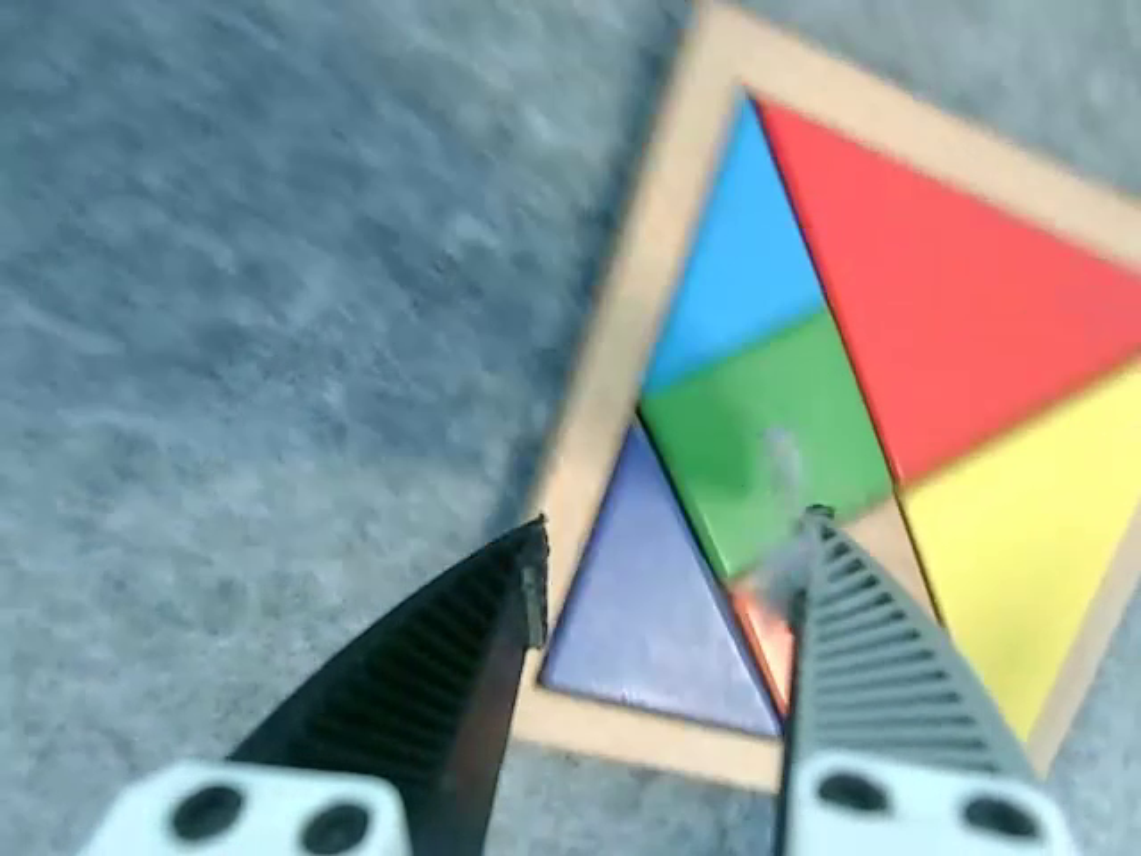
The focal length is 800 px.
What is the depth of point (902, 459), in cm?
14.6
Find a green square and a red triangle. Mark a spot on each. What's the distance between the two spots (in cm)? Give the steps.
Green square: pixel (790, 384), depth ≈ 13.9 cm
Red triangle: pixel (972, 316), depth ≈ 14.5 cm
Offset across the image ≈ 3.6 cm
Depth offset = 14.5 - 13.9 = 0.6 cm
Total distance = √(offset across the image² + depth offset²) = √(3.6² + 0.6²) = 3.6 cm
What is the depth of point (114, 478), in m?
0.12
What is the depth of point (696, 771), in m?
0.15
